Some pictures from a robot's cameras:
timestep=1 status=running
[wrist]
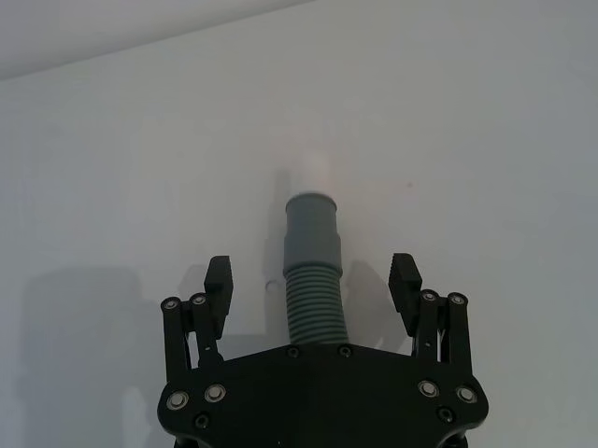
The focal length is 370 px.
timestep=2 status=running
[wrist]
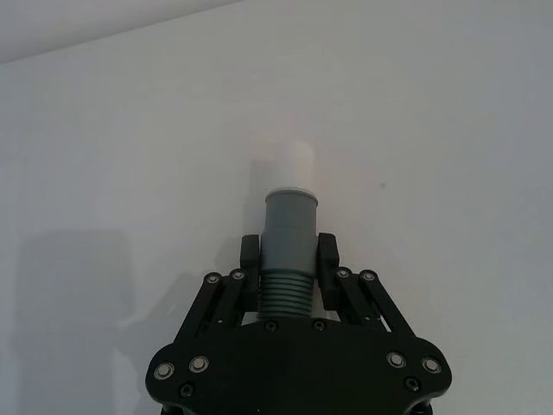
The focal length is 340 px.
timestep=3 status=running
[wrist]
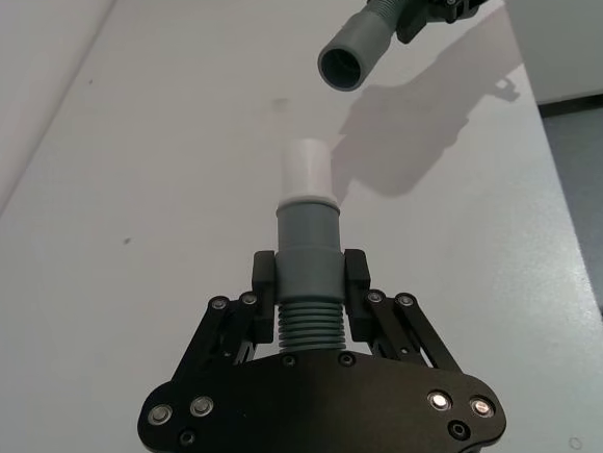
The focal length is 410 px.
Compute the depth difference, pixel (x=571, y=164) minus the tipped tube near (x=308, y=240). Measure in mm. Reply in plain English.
Pixel (x=571, y=164) is farther from the camera than the tipped tube near (x=308, y=240) by 1074 millimetres.
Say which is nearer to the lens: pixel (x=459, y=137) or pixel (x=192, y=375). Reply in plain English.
In the comparison between pixel (x=459, y=137) and pixel (x=192, y=375), the closer to the camera is pixel (x=192, y=375).
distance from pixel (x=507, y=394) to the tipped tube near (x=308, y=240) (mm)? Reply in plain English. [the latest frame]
Pixel (x=507, y=394) and the tipped tube near (x=308, y=240) are 129 millimetres apart.
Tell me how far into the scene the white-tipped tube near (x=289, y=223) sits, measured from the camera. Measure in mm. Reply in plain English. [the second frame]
The camera depth at the white-tipped tube near (x=289, y=223) is 163 millimetres.
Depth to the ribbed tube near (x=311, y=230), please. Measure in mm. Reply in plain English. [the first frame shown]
From where the picture was taken, the ribbed tube near (x=311, y=230) is about 160 millimetres away.
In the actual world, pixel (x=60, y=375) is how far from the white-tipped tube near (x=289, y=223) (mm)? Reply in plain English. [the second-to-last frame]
As the crow flies, pixel (x=60, y=375) to the white-tipped tube near (x=289, y=223) is 123 millimetres.
